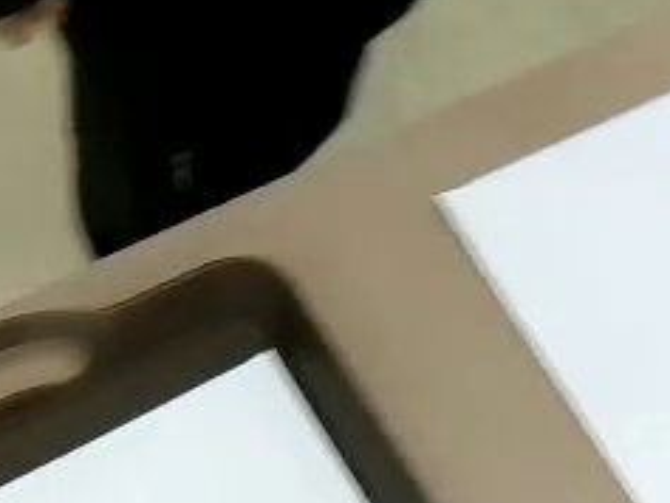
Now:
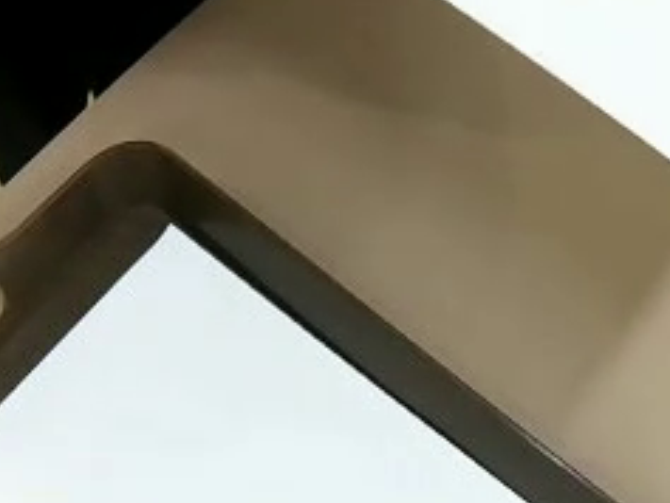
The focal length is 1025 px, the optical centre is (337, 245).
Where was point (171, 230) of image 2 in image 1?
[265, 354]
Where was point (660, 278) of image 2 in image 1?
out of view
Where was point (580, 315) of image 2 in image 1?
out of view
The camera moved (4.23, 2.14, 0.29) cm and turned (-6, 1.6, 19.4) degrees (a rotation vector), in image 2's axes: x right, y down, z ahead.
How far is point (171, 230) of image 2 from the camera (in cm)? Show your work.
Same point in image 1: (265, 354)
Lens distortion: small
With the camera's turn undone = (265, 354) rotated by (6, -1.6, -19.4) degrees = (259, 271)
Shift in x = 259 - 171 = 88 px
Pixels from centre = 259 - 337 = -78 px
Depth = (focal length * move right - pixels from centre * move ahead) / shift = (1025 * 4.23 - (-78) * 0.29) / 88 = (4335.75 - (-22.62)) / 88 = 4358.37 / 88 = 49.5 cm
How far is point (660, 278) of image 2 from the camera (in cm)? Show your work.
Same point in image 1: out of view, so can't triangulate
Depth by eye ~ 49.2 cm
